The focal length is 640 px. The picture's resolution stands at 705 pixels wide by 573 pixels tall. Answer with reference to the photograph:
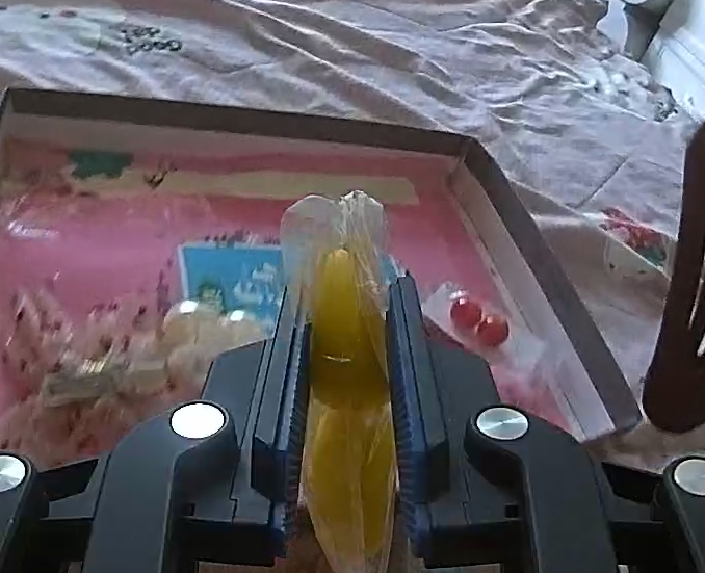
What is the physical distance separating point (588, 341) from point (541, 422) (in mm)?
275

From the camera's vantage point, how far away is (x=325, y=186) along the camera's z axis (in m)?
0.384

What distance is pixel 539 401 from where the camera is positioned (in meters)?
0.331

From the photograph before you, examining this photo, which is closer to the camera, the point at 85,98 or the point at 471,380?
the point at 471,380

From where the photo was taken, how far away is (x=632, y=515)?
7.2cm

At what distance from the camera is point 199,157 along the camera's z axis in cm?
36.0

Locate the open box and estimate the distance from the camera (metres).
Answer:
[538, 257], 0.374 metres

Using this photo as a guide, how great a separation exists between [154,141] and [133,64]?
99 millimetres

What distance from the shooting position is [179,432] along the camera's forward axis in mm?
81

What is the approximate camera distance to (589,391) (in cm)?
33.1

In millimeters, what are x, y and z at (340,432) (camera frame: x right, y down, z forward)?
(-2, 28, 120)

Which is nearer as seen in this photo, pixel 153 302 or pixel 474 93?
pixel 153 302

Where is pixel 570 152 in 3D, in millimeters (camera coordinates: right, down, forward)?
(190, -111, 527)

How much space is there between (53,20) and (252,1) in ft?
0.590

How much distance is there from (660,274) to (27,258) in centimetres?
41.9

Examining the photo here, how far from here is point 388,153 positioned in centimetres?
40.7

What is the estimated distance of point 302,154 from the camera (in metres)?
0.384

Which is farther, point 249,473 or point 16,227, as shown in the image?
point 16,227
